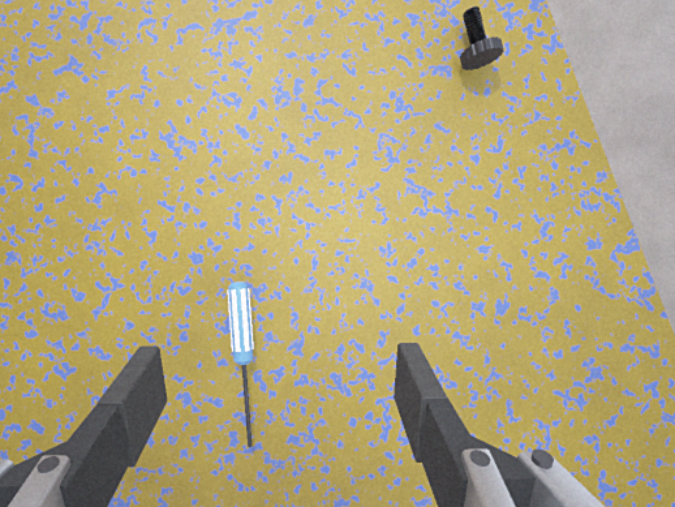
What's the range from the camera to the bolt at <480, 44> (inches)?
11 in
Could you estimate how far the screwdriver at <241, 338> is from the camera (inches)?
11 in
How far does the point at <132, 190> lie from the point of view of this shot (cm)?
28 cm
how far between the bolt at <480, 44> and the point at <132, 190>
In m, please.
0.27 m
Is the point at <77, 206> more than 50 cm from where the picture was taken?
no
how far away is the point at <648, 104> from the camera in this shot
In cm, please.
49 cm
